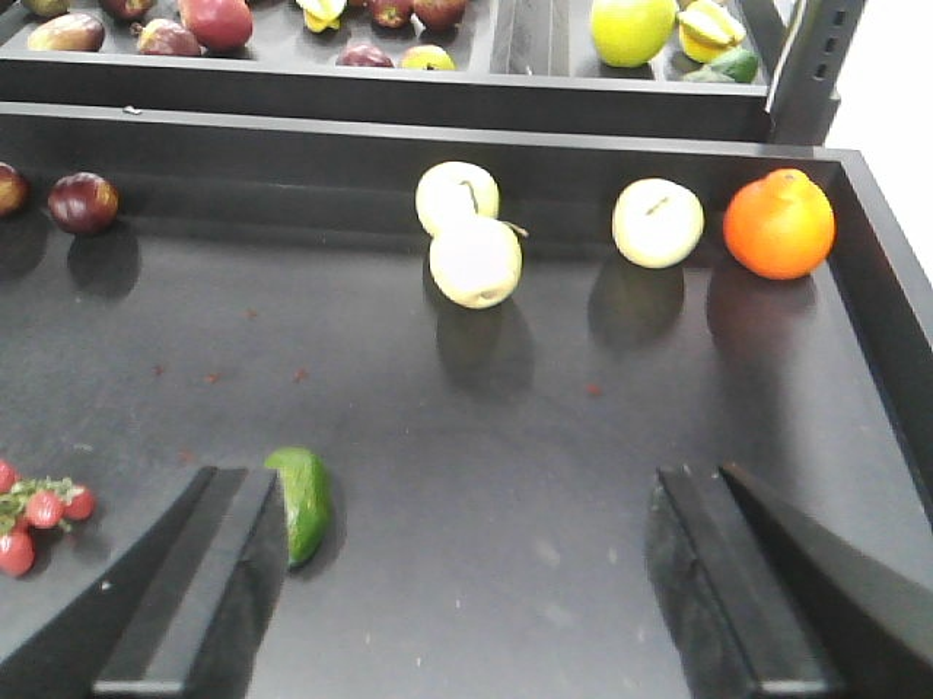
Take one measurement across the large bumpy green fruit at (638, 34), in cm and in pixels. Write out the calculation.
Physical size: about 10.2 cm
Edge pixels: (591, 34), (671, 34)
Size in the image = 671 - 591 = 80 px
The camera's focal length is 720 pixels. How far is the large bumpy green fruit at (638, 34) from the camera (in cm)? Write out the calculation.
Distance = focal length * physical size / size in the image = 720 * 10.2 / 80 = 91.8 cm
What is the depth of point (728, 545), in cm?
9.4
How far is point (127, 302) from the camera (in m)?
0.668
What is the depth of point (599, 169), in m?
0.741
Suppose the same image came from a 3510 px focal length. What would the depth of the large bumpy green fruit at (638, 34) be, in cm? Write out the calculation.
Distance = focal length * physical size / size in the image = 3510 * 10.2 / 80 = 447.5 cm
